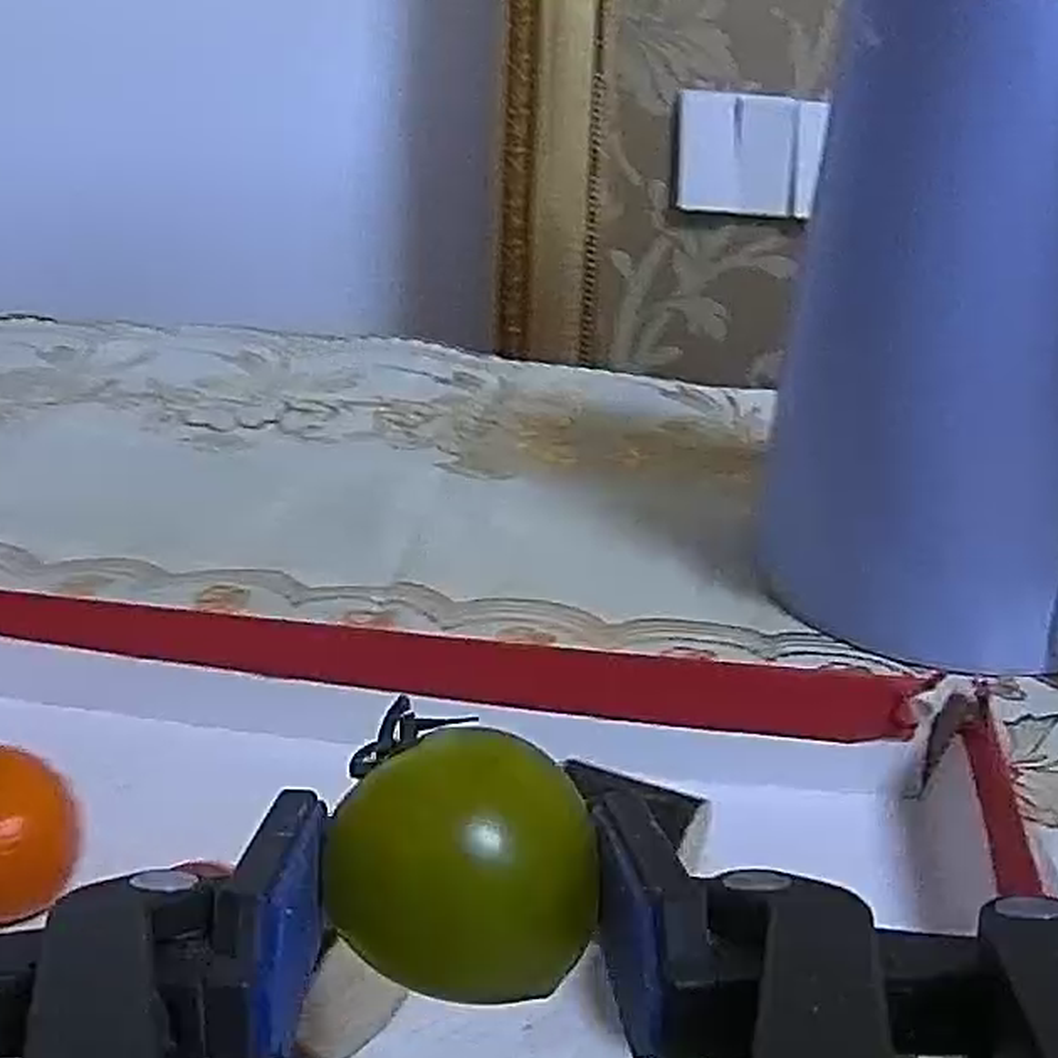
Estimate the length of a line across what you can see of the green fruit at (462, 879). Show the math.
Physical size ~ 3.0 cm
Opposite edges: (426, 997), (508, 732)
Size in pixels = sqrt((508 - 426)**2 + (997 - 732)**2) = 277 px
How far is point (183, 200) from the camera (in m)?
1.01
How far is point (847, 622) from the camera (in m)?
0.41
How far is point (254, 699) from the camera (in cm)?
34.8
